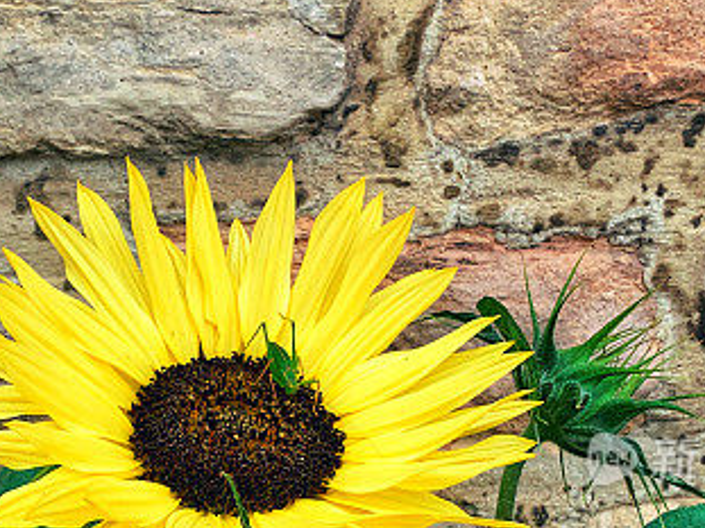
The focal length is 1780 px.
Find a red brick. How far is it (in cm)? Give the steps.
Position in the image: (531, 275)
Edges: (400, 259), (644, 291)
Size in the image = √((644 - 400)² + (291 - 259)²) = 246 px
Actual size ≈ 12.8 cm
Distance = focal length × actual size / size in the image = 1780 × 12.8 / 246 = 92.6 cm
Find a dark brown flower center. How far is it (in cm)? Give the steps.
Position in the image: (234, 436)
Edges: (132, 415), (341, 456)
Size in the image = √((341 - 132)² + (456 - 415)²) = 213 px
Actual size ≈ 9.2 cm
Distance = focal length × actual size / size in the image = 1780 × 9.2 / 213 = 76.9 cm
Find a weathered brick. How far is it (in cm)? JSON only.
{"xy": [125, 37], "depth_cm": 89.1}
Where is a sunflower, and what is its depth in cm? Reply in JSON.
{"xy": [236, 402], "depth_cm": 78.6}
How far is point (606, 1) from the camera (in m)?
0.886
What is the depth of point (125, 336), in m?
0.811
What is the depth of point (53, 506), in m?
0.724
